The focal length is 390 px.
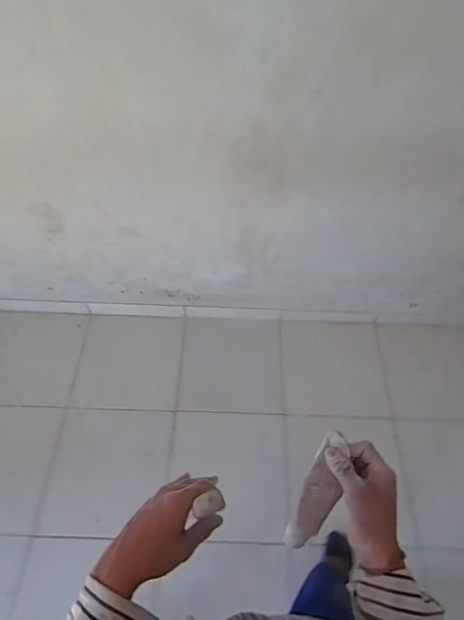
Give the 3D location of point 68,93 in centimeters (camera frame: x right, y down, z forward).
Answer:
(-36.9, -49.1, 86.1)

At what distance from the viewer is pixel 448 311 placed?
174.0cm

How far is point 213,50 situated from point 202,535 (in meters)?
0.853

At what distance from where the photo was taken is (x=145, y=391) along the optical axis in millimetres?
1508

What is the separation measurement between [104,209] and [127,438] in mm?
807

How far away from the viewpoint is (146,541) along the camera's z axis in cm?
39.4

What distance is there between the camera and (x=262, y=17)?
0.727 metres

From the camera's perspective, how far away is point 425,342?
5.483ft

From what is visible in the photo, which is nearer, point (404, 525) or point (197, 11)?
point (197, 11)

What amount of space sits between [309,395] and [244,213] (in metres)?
0.759

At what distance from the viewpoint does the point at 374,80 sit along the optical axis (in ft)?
2.687

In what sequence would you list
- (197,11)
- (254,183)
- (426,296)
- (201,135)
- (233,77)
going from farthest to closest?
(426,296) → (254,183) → (201,135) → (233,77) → (197,11)

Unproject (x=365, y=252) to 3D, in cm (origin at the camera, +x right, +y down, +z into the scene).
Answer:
(46.4, -20.1, 134.5)

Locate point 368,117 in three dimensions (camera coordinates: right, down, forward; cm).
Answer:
(32.8, -46.3, 91.6)

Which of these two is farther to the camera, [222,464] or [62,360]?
[62,360]

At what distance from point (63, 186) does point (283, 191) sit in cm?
63.7

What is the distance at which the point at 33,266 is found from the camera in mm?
1444

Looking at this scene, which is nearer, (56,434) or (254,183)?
(254,183)

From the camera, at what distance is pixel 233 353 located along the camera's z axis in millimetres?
1605

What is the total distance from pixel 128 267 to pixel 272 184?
66.2cm

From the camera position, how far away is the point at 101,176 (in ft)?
3.551

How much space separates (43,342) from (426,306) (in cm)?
157.6

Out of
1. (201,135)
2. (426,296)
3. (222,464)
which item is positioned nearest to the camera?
(201,135)
